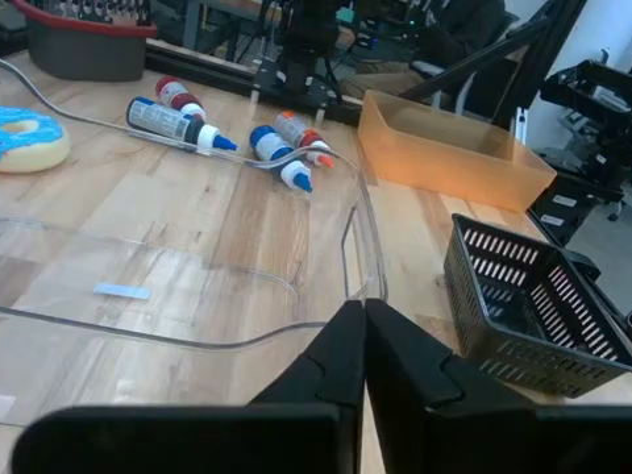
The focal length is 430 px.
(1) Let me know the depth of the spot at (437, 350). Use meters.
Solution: ~0.075 meters.
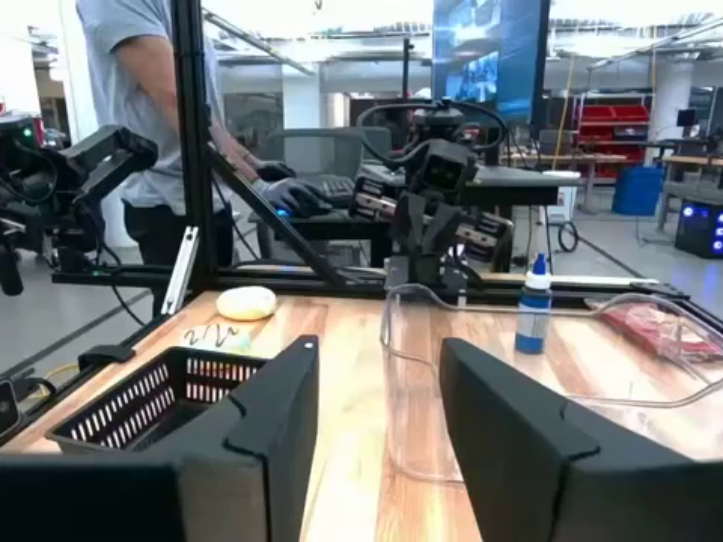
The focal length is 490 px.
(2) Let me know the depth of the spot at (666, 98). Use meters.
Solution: ~4.905 meters.
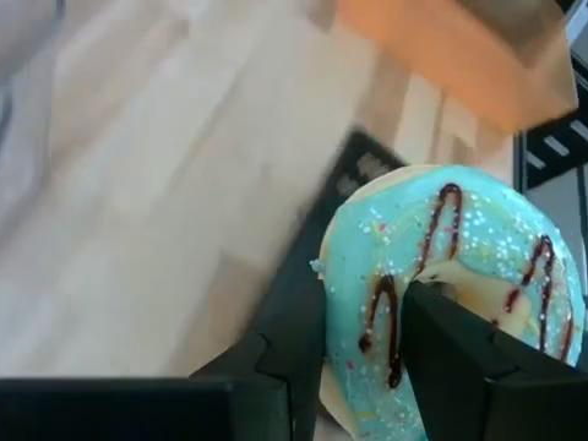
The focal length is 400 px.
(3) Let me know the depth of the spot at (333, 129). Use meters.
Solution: ~0.310 meters.
